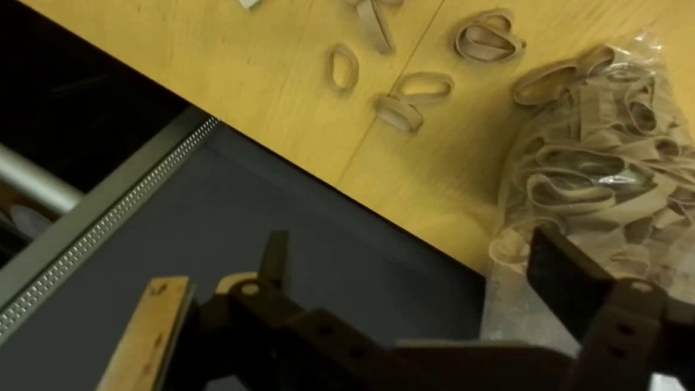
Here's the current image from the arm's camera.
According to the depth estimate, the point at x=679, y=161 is 29.3 centimeters from the camera.
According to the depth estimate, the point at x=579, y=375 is 7.7 centimeters from the camera.
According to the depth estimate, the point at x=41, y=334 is 39.6 centimeters from the camera.
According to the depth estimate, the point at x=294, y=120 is 51.9 centimeters from the camera.
